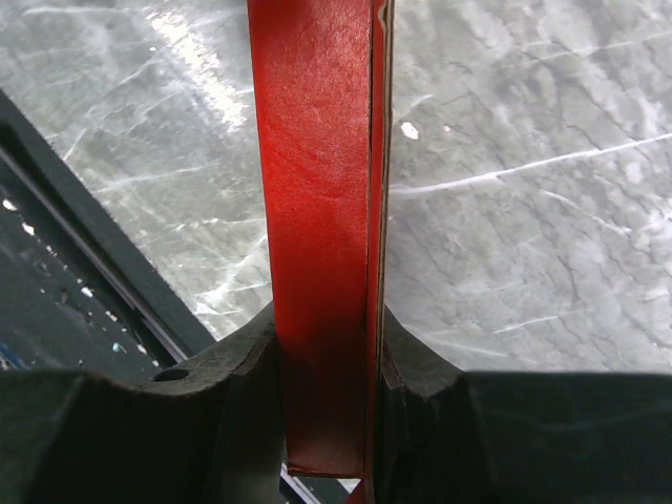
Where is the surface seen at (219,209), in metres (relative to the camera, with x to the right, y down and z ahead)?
(-0.056, -0.018, 0.187)

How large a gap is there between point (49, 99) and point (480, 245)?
0.649 ft

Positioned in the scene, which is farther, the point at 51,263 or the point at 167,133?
the point at 51,263

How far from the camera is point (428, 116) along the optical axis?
0.17 m

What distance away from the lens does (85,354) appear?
212 millimetres

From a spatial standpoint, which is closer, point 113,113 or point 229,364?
point 229,364

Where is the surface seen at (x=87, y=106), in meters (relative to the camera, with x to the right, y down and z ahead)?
(-0.109, -0.061, 0.174)

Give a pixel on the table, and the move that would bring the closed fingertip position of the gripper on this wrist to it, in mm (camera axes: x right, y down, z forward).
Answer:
(190,43), offset (-56, -101, 16)

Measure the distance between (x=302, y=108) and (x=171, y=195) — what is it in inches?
4.92

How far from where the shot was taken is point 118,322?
20.7cm

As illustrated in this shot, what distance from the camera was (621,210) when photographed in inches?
7.15

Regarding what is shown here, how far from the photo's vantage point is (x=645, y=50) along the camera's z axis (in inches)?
6.33

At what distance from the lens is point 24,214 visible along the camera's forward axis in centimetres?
19.0

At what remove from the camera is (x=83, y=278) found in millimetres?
200

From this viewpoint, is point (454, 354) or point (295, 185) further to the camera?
point (454, 354)

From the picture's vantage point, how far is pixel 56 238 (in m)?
0.19

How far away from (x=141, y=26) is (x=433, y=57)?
0.12m

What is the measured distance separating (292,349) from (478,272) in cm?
11.8
